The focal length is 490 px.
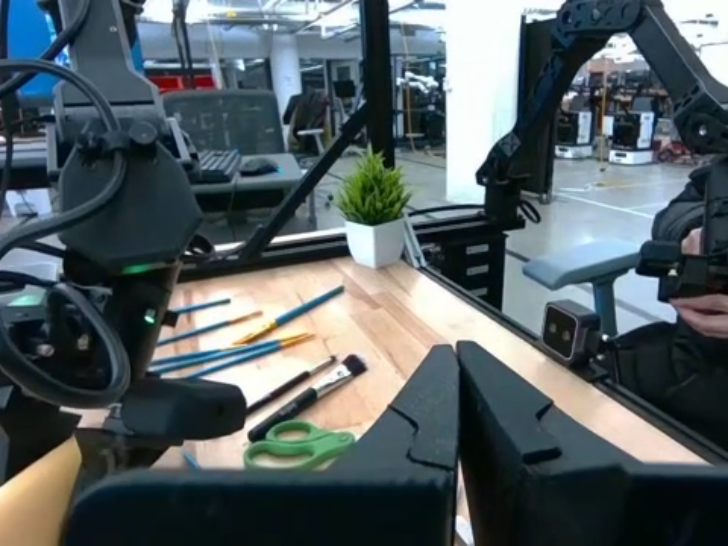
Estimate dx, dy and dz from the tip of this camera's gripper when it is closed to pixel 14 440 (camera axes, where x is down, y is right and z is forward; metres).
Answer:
(0.078, -0.223, 0.194)

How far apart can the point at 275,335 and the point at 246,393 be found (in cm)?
11.3

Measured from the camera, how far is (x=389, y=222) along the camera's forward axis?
2.351 ft

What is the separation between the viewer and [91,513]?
0.037 meters

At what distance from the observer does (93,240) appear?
23.9 centimetres

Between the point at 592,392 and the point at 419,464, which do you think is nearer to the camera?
the point at 419,464

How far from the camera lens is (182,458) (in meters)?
0.366

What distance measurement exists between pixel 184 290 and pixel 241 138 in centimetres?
136.6

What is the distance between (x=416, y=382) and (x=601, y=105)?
15.283 feet

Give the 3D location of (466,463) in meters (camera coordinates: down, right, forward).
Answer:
(0.034, 0.018, 0.085)

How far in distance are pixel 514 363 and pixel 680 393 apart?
0.150 meters

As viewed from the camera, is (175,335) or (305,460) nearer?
(305,460)

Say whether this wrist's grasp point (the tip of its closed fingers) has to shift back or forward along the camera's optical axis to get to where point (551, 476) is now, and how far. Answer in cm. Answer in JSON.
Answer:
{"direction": "back", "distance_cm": 5.6}

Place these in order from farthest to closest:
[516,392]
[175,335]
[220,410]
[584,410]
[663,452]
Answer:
[175,335] > [584,410] > [663,452] > [220,410] > [516,392]

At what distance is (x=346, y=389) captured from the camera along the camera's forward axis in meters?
0.437

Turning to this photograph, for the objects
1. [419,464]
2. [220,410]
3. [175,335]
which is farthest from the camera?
[175,335]

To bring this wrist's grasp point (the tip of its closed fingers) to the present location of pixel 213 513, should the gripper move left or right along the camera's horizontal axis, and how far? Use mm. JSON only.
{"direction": "left", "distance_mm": 31}

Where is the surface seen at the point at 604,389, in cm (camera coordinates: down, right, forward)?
(10.0, 20.6, 40.3)

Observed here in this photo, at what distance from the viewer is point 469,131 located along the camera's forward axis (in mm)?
3296

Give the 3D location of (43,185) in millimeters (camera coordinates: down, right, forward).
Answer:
(-182, -666, 1079)

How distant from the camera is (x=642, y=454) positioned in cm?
32.6

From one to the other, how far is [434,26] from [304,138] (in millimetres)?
1433

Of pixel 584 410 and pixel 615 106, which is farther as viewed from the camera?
pixel 615 106

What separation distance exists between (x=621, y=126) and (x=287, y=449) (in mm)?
4489

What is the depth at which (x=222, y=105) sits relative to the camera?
1.908 metres

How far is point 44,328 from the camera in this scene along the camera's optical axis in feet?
0.828

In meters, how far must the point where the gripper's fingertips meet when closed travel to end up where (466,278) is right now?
0.787
